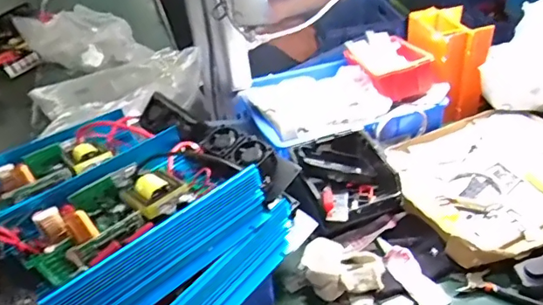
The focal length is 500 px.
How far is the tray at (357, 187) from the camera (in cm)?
69.9
